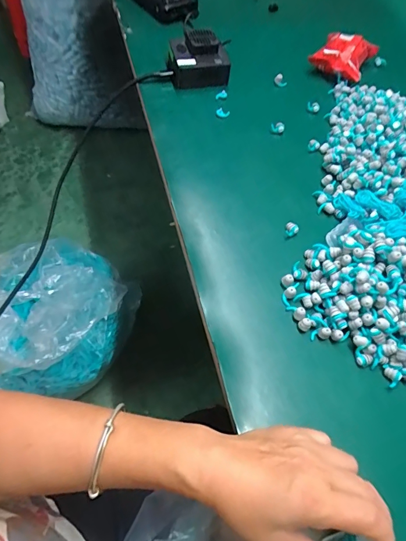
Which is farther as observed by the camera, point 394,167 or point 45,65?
point 45,65

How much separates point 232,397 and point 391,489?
0.517 ft

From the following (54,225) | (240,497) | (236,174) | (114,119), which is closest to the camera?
(240,497)

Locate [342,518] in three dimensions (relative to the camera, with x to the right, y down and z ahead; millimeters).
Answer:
(89, 159, 240)

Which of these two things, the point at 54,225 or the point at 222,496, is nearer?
the point at 222,496

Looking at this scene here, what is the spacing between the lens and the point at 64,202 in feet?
4.64

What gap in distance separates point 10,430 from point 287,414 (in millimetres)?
221

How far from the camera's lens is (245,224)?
1.409 ft

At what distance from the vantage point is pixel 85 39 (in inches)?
48.80

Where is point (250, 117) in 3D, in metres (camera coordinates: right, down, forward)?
(0.067, -0.216, 0.528)

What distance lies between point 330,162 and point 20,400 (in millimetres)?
427

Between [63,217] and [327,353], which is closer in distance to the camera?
[327,353]

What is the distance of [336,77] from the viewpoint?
0.57 meters

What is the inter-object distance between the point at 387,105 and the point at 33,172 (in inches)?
54.72

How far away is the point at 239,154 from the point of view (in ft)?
1.63

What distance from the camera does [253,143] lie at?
0.51 m

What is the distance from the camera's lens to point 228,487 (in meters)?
0.26

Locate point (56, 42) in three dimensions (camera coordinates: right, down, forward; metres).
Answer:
(-0.504, -0.785, 1.288)

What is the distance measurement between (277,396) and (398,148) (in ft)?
1.02

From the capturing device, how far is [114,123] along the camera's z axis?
5.088 ft

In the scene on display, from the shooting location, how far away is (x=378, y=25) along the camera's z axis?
3.039 ft

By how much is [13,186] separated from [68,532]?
1413mm

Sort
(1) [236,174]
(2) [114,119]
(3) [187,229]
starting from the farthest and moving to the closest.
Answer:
(2) [114,119] → (1) [236,174] → (3) [187,229]
